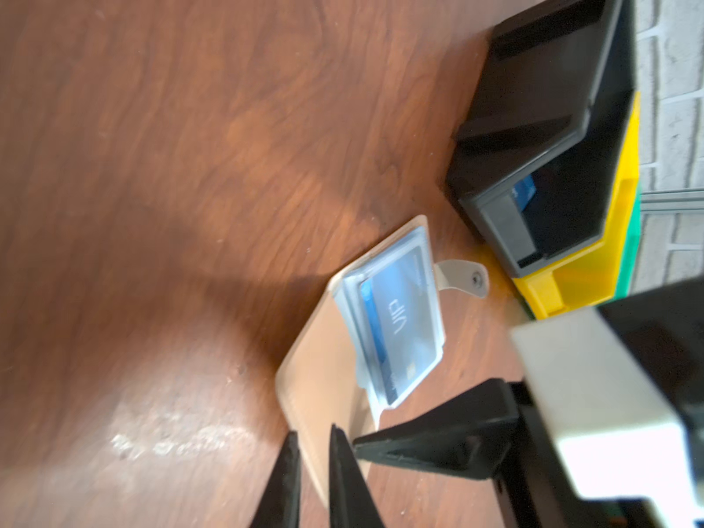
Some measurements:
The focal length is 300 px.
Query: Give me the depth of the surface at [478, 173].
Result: 22 cm
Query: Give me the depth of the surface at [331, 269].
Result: 17 cm
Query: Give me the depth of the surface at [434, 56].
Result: 22 cm
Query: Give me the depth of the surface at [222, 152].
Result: 12 cm
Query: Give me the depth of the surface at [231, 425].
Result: 13 cm
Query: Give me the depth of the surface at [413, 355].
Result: 22 cm
